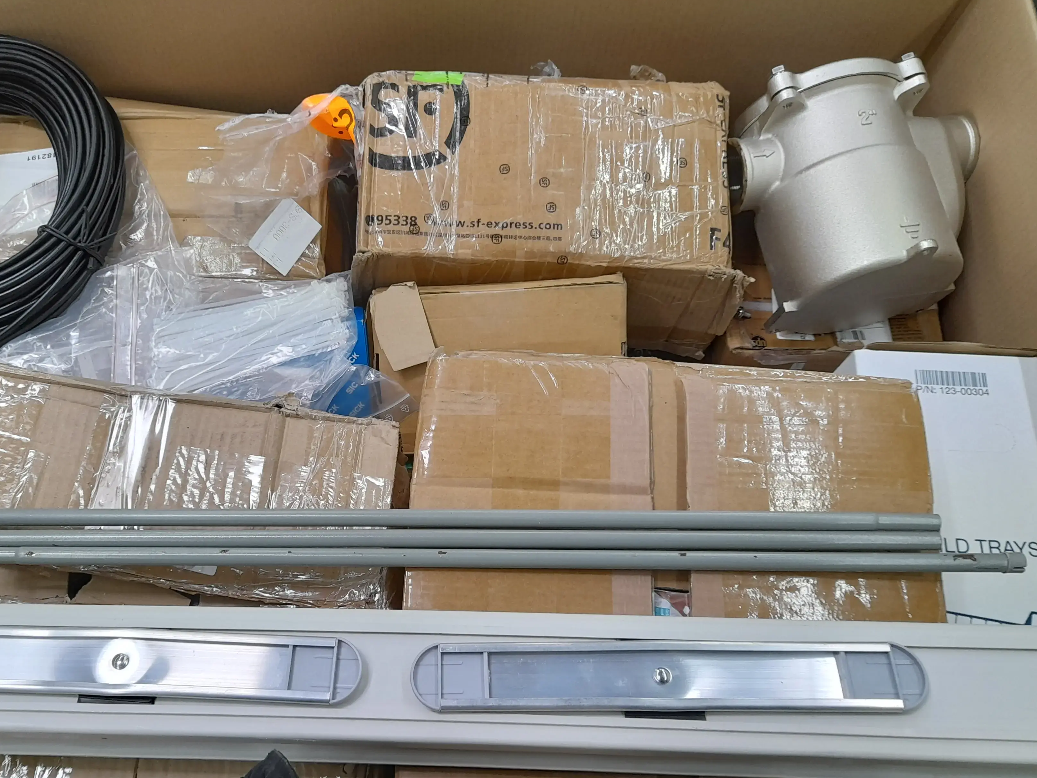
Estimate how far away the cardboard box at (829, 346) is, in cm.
102.8
